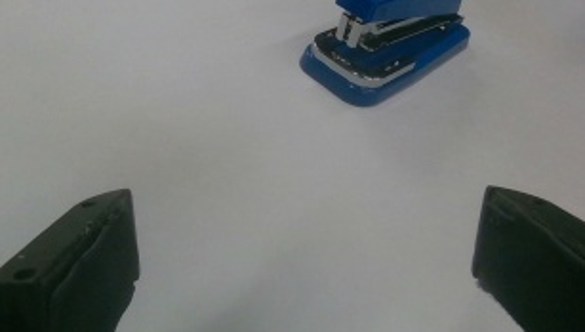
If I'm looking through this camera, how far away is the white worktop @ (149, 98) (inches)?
That's 8.5 inches.
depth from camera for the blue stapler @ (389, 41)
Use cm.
I'd estimate 25.1 centimeters.
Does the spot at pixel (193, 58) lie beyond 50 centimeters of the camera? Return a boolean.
False
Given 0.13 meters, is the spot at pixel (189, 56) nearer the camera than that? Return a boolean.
False
